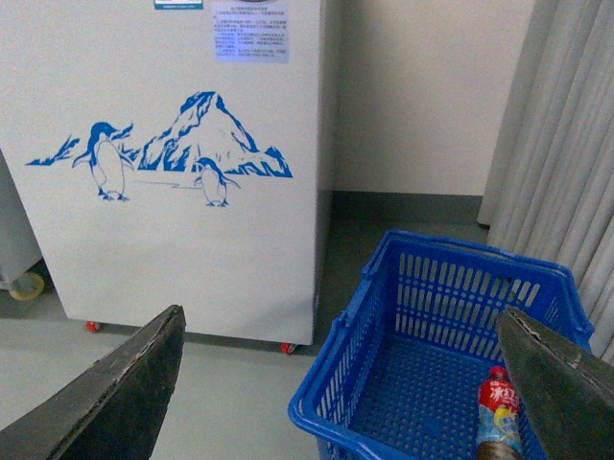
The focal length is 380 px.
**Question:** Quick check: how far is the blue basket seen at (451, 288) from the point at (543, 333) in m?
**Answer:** approx 0.676 m

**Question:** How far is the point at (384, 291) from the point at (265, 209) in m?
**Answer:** approx 0.282 m

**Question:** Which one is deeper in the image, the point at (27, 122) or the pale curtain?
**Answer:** I'd go with the pale curtain.

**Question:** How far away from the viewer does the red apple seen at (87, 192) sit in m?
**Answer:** I don't see any red apple in this image.

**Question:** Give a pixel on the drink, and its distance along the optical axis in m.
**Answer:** (499, 415), 0.571 m

